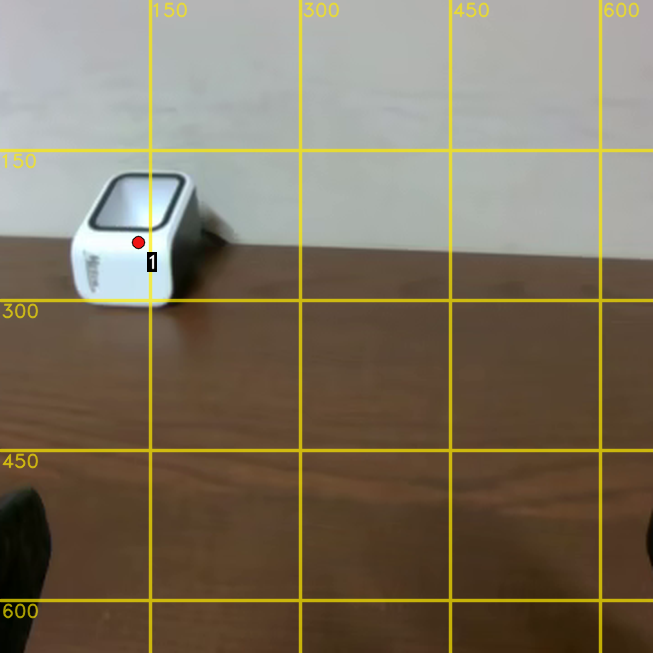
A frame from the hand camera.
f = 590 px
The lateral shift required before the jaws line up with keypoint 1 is 17 cm to the left.
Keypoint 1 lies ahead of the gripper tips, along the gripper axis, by 39 cm.
